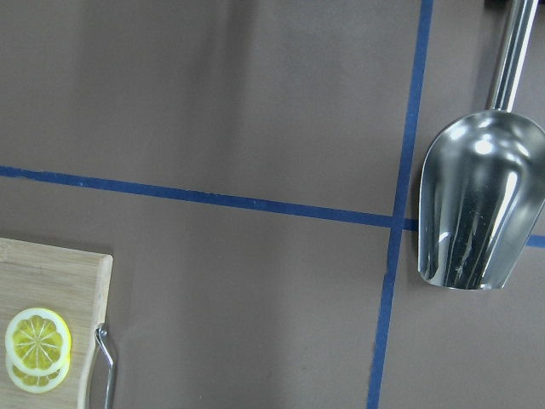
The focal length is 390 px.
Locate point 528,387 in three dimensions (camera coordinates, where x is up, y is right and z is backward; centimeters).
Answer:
(-15.7, 21.7, -33.3)

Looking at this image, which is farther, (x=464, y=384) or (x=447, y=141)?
(x=464, y=384)

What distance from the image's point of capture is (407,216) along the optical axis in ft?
1.116

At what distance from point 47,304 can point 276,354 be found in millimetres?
206

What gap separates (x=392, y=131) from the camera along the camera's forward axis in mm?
341

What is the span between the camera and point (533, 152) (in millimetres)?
290

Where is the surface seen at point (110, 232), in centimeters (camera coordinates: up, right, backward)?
(-2.6, -14.9, -36.0)

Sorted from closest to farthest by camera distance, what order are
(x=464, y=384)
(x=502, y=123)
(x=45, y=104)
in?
1. (x=502, y=123)
2. (x=464, y=384)
3. (x=45, y=104)

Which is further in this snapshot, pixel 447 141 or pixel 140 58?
pixel 140 58

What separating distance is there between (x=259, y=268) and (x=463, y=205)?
17.6 cm

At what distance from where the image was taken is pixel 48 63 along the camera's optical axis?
36.4 centimetres

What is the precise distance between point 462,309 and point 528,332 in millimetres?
58

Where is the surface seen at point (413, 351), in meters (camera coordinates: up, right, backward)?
(-0.128, 0.121, -0.340)

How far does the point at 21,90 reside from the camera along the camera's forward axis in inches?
14.42

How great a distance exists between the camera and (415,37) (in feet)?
1.114

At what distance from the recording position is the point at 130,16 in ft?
1.177

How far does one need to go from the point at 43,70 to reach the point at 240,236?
0.240 meters

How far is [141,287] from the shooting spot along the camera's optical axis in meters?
0.357

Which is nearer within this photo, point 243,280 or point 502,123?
point 502,123

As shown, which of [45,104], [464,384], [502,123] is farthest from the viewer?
[45,104]

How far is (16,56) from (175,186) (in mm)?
195

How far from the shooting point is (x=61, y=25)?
0.364 metres

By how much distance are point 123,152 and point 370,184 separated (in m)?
0.223
